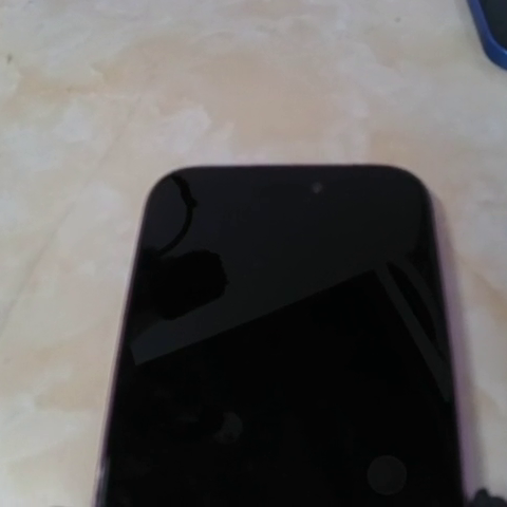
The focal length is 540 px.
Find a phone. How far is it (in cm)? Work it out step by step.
Pixel: (283, 375)
Edge pixels: (121, 336), (447, 336)
Apparent size = 447 - 121 = 326 px
Actual size ≈ 6.7 cm
Distance = focal length × actual size / apparent size = 540 × 6.7 / 326 = 11.1 cm
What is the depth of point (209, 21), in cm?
18.9
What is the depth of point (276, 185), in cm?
12.9
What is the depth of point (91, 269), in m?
0.133
